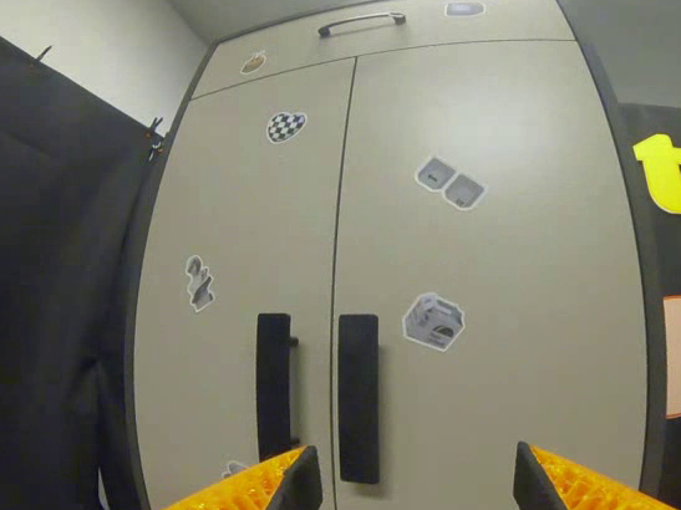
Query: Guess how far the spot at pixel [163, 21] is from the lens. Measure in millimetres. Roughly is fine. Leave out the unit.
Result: 1517
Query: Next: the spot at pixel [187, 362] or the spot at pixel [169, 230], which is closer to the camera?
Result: spot at pixel [187, 362]
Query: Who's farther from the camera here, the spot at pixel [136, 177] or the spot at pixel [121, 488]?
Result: spot at pixel [136, 177]
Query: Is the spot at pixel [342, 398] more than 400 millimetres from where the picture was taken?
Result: no
